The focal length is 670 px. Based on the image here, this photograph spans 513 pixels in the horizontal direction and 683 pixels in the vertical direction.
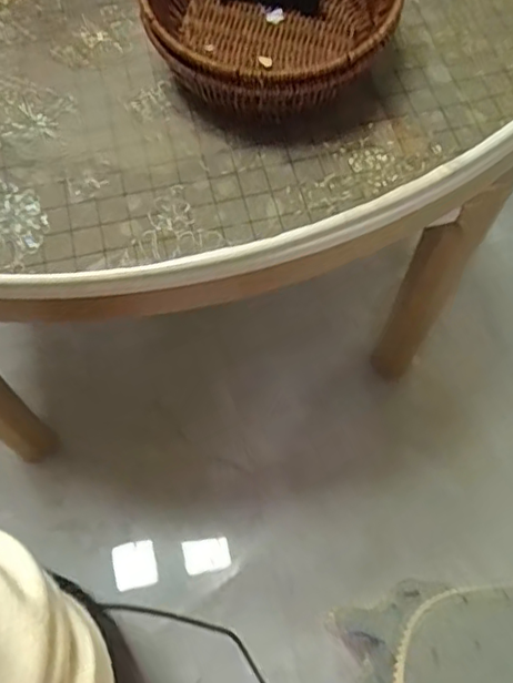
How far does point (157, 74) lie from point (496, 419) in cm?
98.0

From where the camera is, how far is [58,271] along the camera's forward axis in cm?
53.7

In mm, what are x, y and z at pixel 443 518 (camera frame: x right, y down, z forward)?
(343, 324, 1256)

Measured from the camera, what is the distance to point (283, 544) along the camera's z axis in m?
1.251

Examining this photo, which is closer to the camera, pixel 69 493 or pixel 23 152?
pixel 23 152

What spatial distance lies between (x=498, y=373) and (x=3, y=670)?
1258 millimetres

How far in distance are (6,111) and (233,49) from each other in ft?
0.714

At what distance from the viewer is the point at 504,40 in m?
0.662

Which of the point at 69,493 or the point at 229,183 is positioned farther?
the point at 69,493

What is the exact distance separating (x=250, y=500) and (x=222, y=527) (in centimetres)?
7.2

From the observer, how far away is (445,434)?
131.9 centimetres

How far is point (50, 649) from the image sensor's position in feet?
0.794

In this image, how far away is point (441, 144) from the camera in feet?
1.969

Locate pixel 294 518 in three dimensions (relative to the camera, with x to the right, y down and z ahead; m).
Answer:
(0.071, 0.331, 1.271)

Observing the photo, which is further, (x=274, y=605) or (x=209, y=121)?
(x=274, y=605)

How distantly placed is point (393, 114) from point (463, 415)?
84.6cm

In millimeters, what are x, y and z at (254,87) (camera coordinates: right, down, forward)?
(-1, -206, 536)

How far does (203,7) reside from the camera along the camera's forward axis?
63.2 centimetres

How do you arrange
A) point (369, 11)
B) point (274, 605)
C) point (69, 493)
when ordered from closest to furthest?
point (369, 11), point (274, 605), point (69, 493)

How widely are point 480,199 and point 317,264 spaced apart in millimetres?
323

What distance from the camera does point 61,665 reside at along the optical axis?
24.8 cm

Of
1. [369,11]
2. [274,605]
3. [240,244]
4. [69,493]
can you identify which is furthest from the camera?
[69,493]

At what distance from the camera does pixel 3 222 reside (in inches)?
21.73
